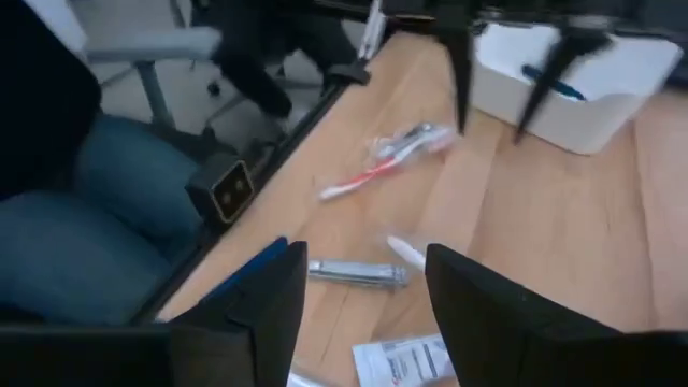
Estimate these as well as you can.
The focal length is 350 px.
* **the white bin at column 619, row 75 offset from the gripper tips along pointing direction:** 12.5 inches
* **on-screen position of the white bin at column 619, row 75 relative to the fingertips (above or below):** above
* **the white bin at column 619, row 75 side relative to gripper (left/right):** right
